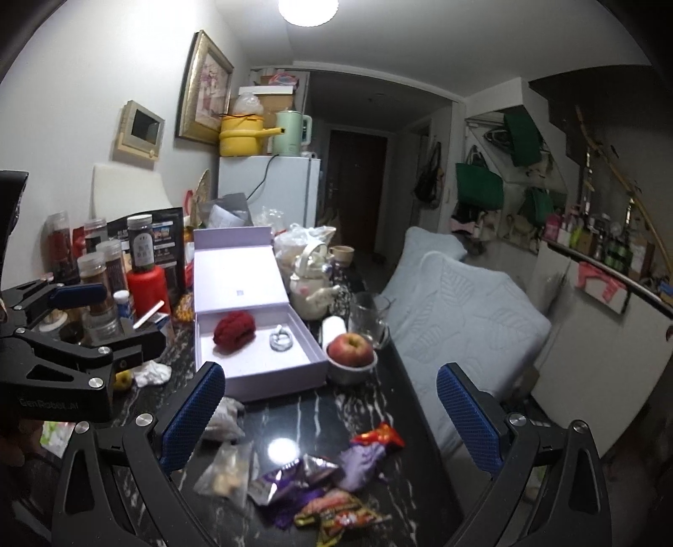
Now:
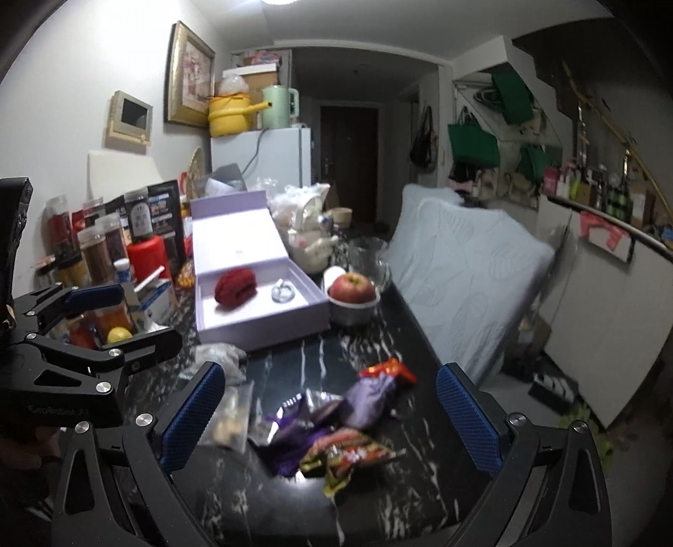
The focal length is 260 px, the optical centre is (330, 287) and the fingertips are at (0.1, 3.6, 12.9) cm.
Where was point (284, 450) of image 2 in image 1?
[281, 506]
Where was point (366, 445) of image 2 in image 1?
[356, 510]
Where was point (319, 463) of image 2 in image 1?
[312, 520]
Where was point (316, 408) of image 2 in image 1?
[312, 472]
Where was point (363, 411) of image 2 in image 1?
[355, 478]
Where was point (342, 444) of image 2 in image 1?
[335, 509]
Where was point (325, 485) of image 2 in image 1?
[318, 540]
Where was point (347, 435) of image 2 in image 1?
[339, 499]
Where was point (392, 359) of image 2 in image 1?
[384, 424]
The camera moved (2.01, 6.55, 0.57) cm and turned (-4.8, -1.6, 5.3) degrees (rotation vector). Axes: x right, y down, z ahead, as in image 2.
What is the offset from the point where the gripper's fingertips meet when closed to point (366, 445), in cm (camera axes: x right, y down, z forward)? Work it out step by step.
Same point in image 1: (356, 510)
Lens distortion: too large to triangulate
Depth ~ 20.8 cm
Right of the camera ~ 3.3 cm
Down from the camera ~ 14.8 cm
From the fingertips = (right, down, depth) - fingertips = (3.3, 14.8, 20.8) - (0.1, 3.6, 12.9) = (3.2, 11.2, 7.9) cm
Between the fingers? no
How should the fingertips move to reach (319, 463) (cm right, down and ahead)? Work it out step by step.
Same point in image 1: (312, 520)
Lens distortion: too large to triangulate
Depth ~ 21.5 cm
Right of the camera ~ -1.2 cm
Down from the camera ~ 17.5 cm
From the fingertips = (right, down, depth) - fingertips = (-1.2, 17.5, 21.5) - (0.1, 3.6, 12.9) = (-1.3, 13.9, 8.6) cm
Between the fingers? no
